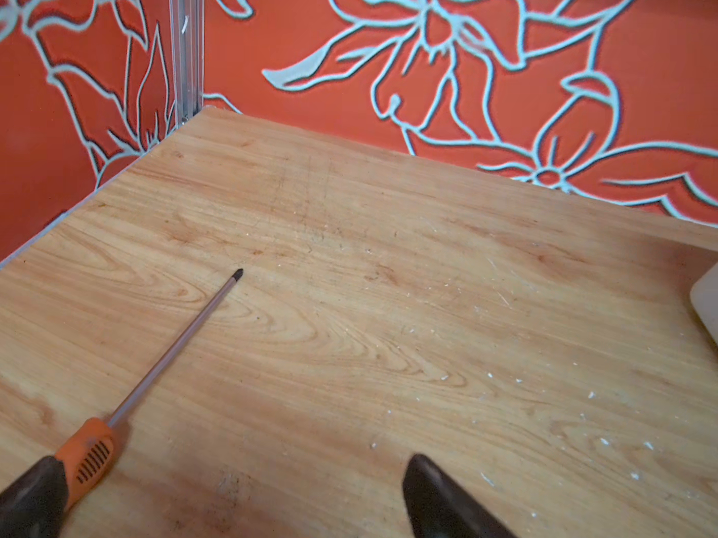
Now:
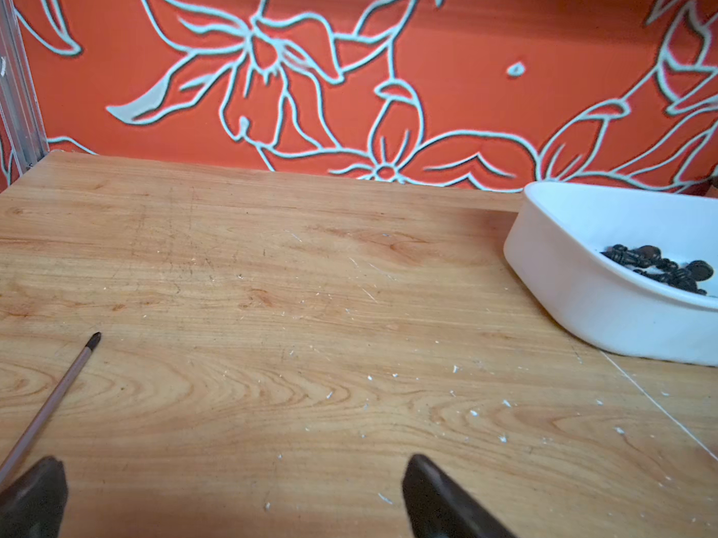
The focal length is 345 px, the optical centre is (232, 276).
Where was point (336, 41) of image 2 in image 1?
[528, 22]
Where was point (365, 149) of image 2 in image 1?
[529, 147]
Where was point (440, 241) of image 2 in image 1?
[604, 265]
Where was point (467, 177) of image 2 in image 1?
[660, 199]
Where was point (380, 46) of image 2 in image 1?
[584, 31]
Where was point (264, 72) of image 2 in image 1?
[432, 50]
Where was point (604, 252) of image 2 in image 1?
out of view
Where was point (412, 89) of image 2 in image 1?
[612, 86]
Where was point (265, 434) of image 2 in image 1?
[377, 390]
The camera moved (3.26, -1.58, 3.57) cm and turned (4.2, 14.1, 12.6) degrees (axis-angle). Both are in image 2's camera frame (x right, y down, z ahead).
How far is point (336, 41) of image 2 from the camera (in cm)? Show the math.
In image 1: (528, 22)
Lens distortion: small, but non-square pixels can throw off triangulation
Depth ≈ 41.1 cm
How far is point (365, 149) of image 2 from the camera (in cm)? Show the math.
In image 1: (529, 147)
Lens distortion: small, but non-square pixels can throw off triangulation
Depth ≈ 47.8 cm
